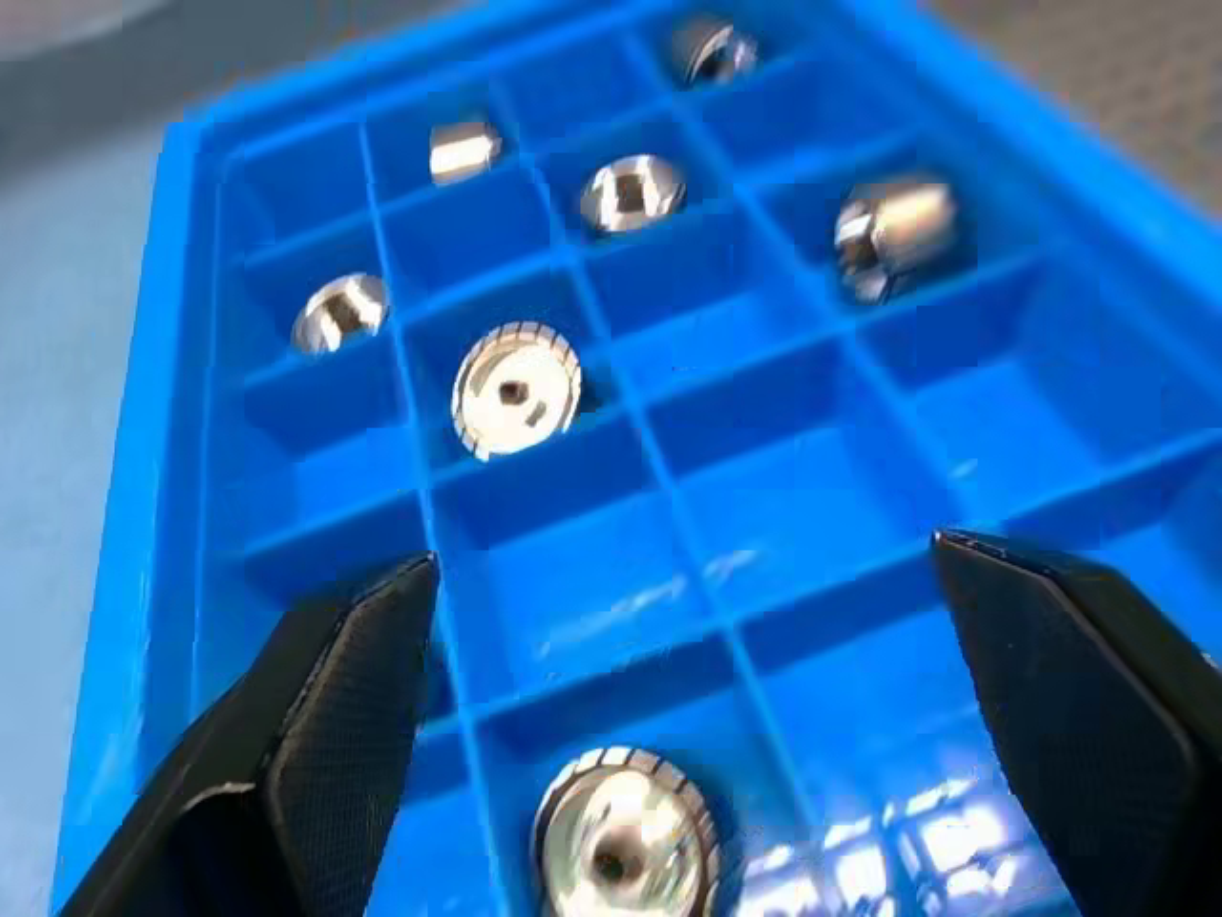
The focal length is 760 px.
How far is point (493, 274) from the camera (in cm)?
24.7
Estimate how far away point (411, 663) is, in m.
0.091
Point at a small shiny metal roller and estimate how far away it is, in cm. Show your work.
Location: (625, 845)
Opposite edges: (533, 831), (715, 831)
Apparent size = 715 - 533 = 182 px
Physical size: about 3.4 cm
Depth = focal length * physical size / apparent size = 760 * 3.4 / 182 = 14.2 cm
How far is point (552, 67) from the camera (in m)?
0.248
